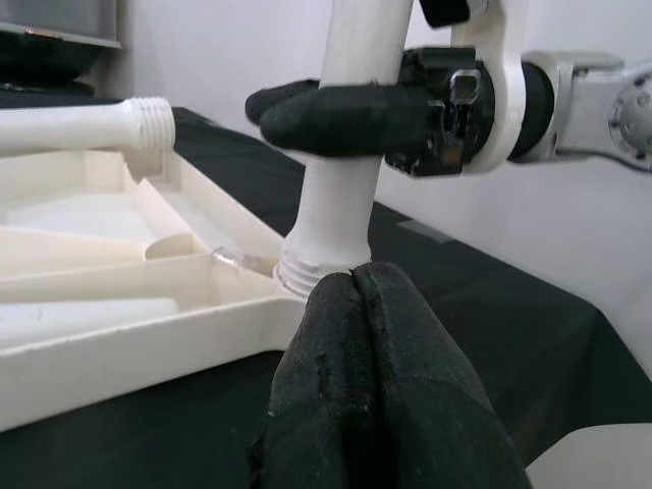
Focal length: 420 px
[INFO] the spot at pixel (250,374) range from camera (millimetres): 219
[INFO] the spot at pixel (49,469) range from camera (millimetres): 157
[INFO] the spot at pixel (508,87) range from camera (millimetres): 199
[INFO] the spot at pixel (116,171) range from camera (millimetres): 388
[INFO] the spot at pixel (35,43) range from camera (millimetres): 886
[INFO] the spot at pixel (236,306) range from camera (millimetres): 205
[INFO] distance from camera to the spot at pixel (240,398) (millimetres): 203
[INFO] the spot at pixel (240,398) distance from the spot at pixel (35,43) (millimetres): 1032
